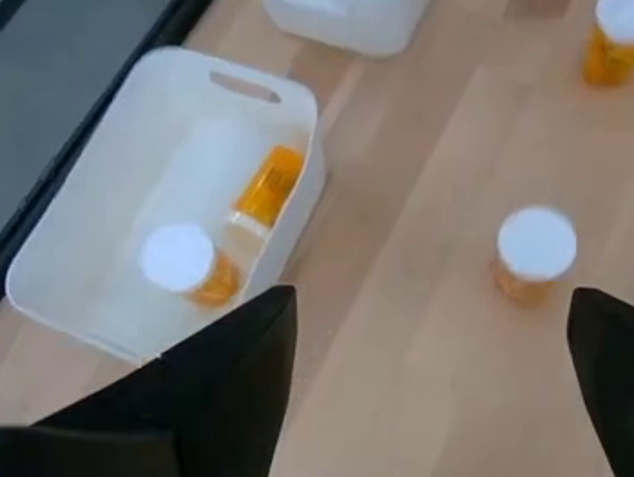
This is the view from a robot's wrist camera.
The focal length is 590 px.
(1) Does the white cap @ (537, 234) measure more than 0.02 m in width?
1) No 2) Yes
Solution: 2)
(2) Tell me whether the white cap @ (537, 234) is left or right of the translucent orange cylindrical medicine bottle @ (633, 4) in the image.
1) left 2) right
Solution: 1)
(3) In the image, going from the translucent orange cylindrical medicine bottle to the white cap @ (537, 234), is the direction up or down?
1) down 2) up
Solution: 1)
